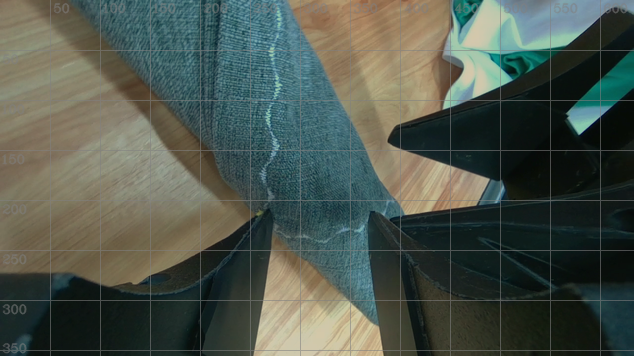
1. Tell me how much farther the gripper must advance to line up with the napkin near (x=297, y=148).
0.015 m
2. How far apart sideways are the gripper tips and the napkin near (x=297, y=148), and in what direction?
0.009 m left
